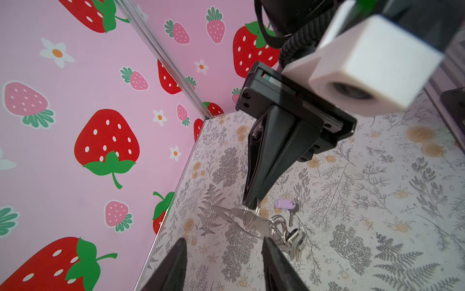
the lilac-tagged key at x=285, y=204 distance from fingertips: 33.7 centimetres.
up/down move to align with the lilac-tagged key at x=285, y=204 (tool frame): 19.1 centimetres down.
